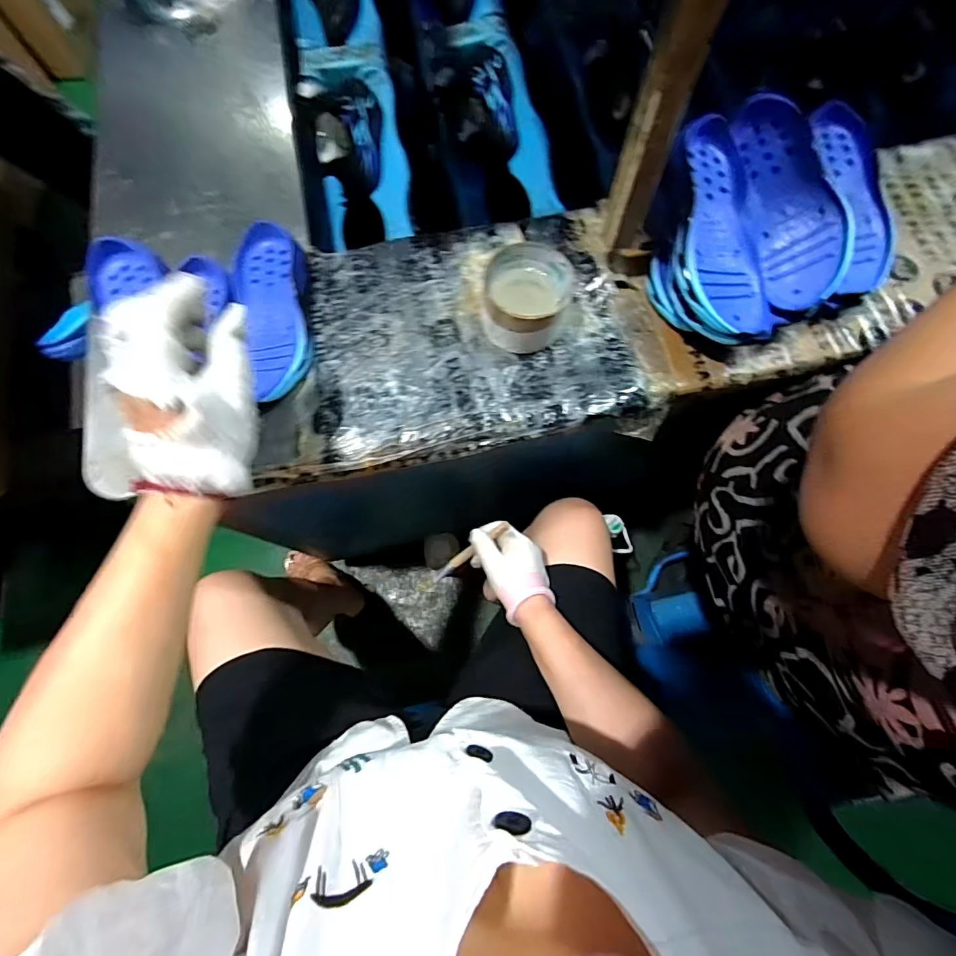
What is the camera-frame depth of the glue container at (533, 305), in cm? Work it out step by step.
Edges: (527, 242), (527, 354)
Real span across the view: about 10.6 cm
Span in pixels = 354 - 242 = 112 px
Focal length: about 460 px
Depth = focal length * real span / span in pixels = 460 * 10.6 / 112 = 43.5 cm
